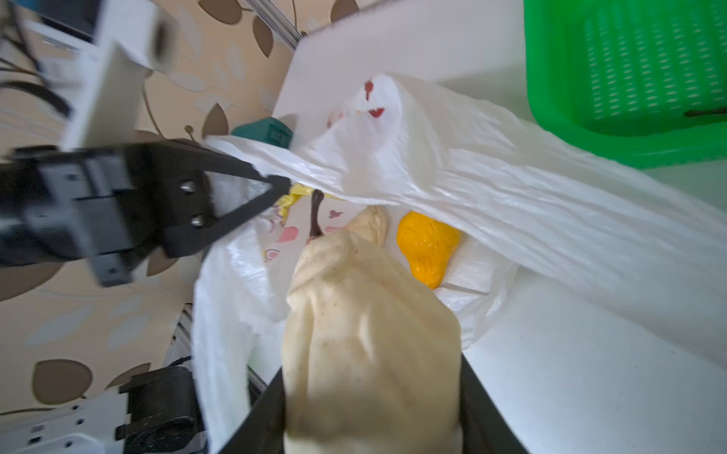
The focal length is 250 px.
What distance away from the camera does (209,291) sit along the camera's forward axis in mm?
163

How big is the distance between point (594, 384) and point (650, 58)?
280 millimetres

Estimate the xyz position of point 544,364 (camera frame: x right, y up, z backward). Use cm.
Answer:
(15.2, -11.5, -22.1)

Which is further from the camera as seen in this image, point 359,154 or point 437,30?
point 437,30

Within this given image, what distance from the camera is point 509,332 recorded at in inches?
9.52

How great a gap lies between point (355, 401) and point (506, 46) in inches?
16.25

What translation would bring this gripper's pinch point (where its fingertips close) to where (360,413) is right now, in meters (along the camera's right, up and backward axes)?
(-0.003, 0.004, 0.029)

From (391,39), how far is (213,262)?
48.4cm

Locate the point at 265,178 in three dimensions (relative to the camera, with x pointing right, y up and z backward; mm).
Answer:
(-72, 29, -176)

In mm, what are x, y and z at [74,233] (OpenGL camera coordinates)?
(-151, -5, -130)

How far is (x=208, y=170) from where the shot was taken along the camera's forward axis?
0.529ft

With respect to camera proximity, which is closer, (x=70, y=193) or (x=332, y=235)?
(x=332, y=235)

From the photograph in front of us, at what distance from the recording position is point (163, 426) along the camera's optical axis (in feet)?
1.033

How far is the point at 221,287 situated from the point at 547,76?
28.1cm

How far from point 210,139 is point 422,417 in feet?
0.617

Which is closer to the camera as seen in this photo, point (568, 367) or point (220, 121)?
point (568, 367)

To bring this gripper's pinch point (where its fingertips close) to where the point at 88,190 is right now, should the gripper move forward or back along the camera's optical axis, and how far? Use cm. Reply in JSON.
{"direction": "forward", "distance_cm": 3.0}

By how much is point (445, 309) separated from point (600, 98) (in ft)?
0.983

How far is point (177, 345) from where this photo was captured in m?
0.596

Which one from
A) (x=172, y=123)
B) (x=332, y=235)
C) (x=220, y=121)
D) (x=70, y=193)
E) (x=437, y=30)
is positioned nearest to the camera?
(x=332, y=235)

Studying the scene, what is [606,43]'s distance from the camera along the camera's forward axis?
0.262m

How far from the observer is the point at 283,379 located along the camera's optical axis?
80mm

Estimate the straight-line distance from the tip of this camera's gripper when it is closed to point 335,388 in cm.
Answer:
2.9

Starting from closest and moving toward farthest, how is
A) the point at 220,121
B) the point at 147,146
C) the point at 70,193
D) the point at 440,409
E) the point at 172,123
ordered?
1. the point at 440,409
2. the point at 70,193
3. the point at 147,146
4. the point at 172,123
5. the point at 220,121

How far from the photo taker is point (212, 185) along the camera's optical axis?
0.172 m

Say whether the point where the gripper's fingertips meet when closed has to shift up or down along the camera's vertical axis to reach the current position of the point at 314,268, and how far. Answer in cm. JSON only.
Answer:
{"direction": "up", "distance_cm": 3.6}

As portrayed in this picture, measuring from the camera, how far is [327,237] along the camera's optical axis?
0.318 feet
